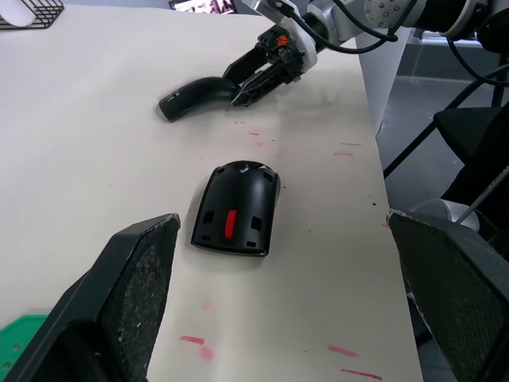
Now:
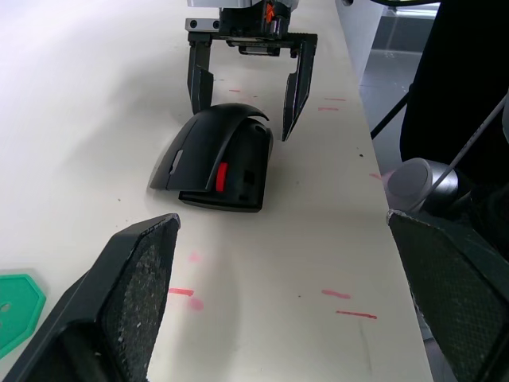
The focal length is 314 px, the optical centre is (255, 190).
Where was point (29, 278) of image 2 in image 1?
hidden
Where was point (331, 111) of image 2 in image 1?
[345, 156]
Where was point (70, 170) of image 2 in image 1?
[96, 212]
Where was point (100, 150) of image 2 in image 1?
[125, 193]
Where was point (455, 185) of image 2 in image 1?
[476, 228]
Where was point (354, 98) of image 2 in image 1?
[369, 142]
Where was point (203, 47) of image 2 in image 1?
moved
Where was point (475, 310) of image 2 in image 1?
on the gripper
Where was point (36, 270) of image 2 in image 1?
hidden
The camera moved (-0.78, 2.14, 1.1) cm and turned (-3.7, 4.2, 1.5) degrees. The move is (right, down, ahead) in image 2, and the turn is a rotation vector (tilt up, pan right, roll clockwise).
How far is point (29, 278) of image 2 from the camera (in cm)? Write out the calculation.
Same point in image 1: hidden, so can't triangulate
Estimated depth ≈ 18.2 cm
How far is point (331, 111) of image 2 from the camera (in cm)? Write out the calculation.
Same point in image 1: (345, 156)
Lens distortion: small
With the camera's turn undone = (345, 156) rotated by (3.7, -4.2, -1.5) degrees = (320, 134)
Shift in y = 134 − 111 = 23 px
Pixels from centre = 134 − 190 = -56 px
Depth = (focal length × move down − pixels from centre × move ahead) ÷ shift = (314 × 2.14 − (-56) × 1.1) ÷ 23 = (671.96 − (-61.6)) ÷ 23 = 733.56 ÷ 23 = 31.9 cm
